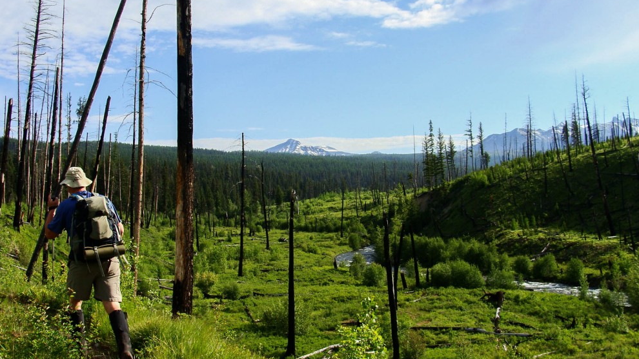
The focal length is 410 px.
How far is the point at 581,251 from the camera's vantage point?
34888 millimetres

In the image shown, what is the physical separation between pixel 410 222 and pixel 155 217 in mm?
42071

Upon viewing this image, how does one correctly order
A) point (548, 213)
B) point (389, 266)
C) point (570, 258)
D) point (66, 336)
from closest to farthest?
point (66, 336), point (389, 266), point (570, 258), point (548, 213)

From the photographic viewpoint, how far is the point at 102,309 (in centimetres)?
627

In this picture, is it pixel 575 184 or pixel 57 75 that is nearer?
pixel 57 75

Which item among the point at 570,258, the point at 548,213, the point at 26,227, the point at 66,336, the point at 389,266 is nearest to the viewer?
the point at 66,336

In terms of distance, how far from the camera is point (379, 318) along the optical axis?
22.4 metres

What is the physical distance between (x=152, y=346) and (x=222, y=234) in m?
58.8

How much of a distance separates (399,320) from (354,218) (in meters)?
48.0

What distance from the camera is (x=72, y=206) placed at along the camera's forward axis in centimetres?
481

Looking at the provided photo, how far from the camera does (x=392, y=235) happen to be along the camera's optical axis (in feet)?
154

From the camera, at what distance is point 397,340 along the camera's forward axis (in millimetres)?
16952

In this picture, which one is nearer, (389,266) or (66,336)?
(66,336)

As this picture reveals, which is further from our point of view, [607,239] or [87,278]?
[607,239]

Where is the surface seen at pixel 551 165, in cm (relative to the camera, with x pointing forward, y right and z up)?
(5403, 3052, 186)

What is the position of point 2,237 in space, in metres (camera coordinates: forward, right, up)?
(14.48, -11.16, -2.05)

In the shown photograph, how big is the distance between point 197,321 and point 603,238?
131 feet

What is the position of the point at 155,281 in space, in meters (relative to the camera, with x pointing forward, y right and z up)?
(23.89, -9.51, -5.97)

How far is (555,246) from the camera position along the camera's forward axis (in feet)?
122

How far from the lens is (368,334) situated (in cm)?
747

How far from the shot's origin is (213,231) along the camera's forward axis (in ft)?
214

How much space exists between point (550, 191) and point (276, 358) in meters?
43.6

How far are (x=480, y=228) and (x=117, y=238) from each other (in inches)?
1880
